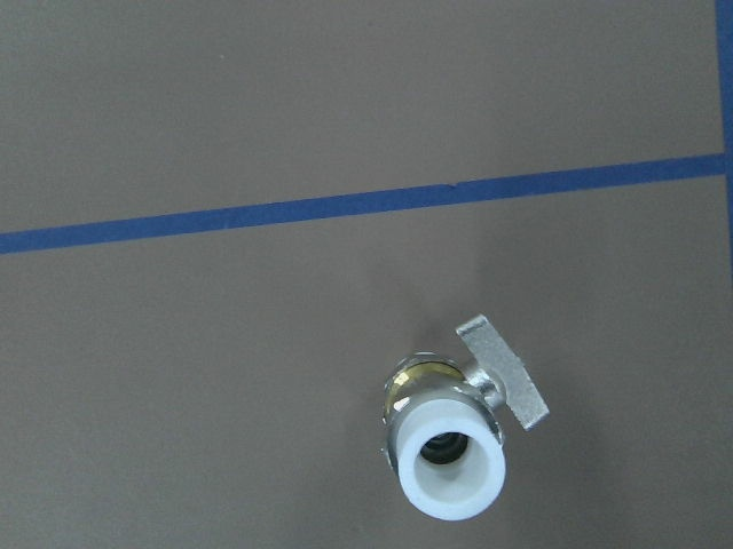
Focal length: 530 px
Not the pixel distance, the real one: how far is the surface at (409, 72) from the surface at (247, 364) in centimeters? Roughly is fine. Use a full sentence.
The actual distance between the surface at (409, 72) and the surface at (247, 364) is close to 16 cm.
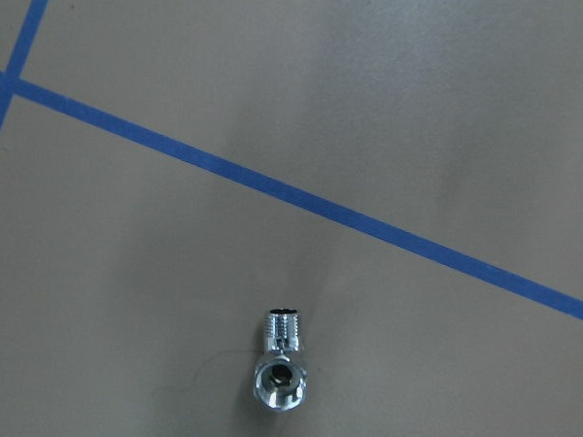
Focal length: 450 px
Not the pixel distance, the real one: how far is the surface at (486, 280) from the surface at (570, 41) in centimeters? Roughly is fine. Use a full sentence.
The actual distance between the surface at (486, 280) and the surface at (570, 41) is close to 14 cm.
